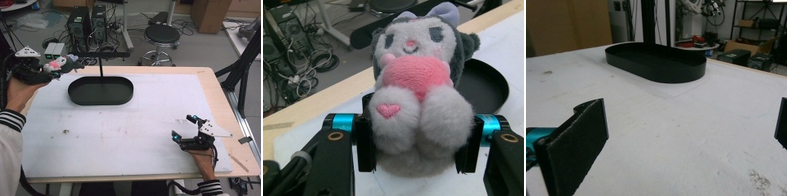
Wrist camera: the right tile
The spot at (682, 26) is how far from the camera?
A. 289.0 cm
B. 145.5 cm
A.
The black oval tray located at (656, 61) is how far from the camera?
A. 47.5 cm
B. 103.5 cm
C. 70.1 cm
A.
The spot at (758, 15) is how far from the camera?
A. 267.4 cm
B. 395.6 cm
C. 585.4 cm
A.
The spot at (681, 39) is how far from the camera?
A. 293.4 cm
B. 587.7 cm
A.
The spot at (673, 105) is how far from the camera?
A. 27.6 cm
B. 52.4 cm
A.
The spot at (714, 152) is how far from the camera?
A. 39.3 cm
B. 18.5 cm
B.
